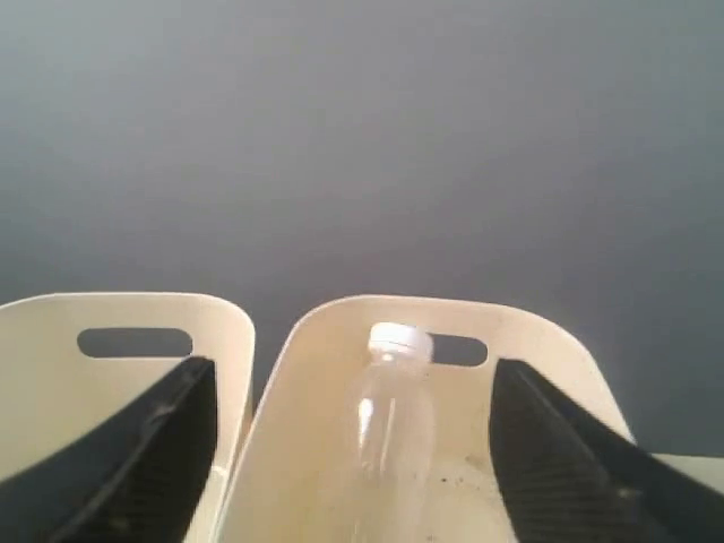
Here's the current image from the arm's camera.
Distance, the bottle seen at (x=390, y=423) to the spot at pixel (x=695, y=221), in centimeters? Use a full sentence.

In the real scene, the bottle seen at (x=390, y=423) and the spot at pixel (x=695, y=221) are separated by 45.9 cm, point to point.

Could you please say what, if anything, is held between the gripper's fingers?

Nothing appears to be held

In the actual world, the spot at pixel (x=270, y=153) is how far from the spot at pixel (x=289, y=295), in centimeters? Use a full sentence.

From the spot at pixel (x=270, y=153) to the spot at pixel (x=289, y=295) it is 18.9 cm.

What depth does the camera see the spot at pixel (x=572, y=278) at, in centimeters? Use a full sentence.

Measured from the camera, the spot at pixel (x=572, y=278) is 68.7 cm away.

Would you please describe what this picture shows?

A clear bottle with a white cap stands in a cream-coloured bin with a handle slot, next to a similar bin, with two dark gripper fingers in the foreground and a plain grey background.

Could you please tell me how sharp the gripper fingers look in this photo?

Dark and out of focus

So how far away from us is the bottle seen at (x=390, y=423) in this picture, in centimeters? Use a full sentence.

Along the camera's viewing axis, the bottle seen at (x=390, y=423) is 41.0 cm out.

